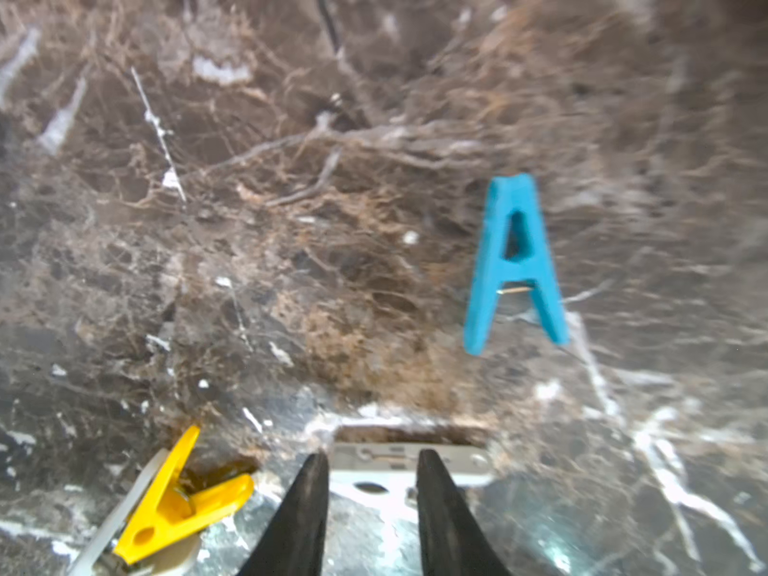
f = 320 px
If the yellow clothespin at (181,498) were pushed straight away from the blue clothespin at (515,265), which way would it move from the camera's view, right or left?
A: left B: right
A: left
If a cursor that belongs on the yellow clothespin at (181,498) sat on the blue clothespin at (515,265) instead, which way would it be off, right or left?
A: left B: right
B: right
